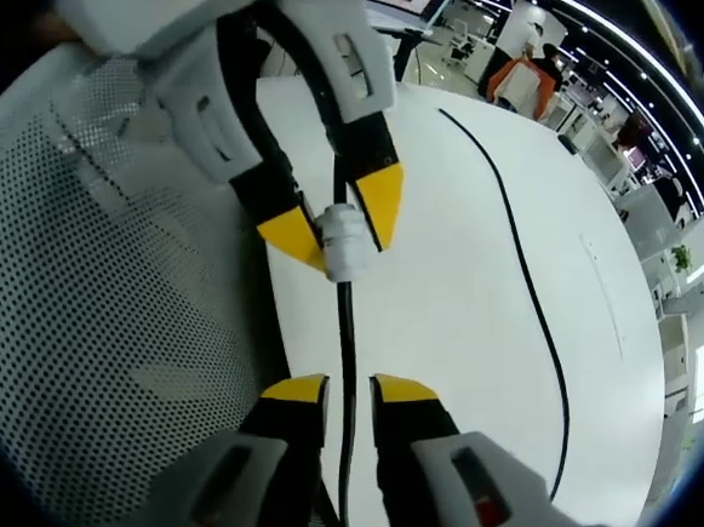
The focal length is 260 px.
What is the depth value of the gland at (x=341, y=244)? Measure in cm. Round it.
about 11 centimetres
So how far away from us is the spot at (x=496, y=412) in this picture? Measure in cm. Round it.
about 20 centimetres
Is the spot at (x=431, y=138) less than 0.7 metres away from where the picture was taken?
yes
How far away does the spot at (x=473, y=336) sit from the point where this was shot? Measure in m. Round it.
about 0.23 metres
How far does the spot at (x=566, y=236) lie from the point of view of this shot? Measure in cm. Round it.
about 36 centimetres
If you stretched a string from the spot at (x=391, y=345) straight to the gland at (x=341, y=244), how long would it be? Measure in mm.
about 137 millimetres
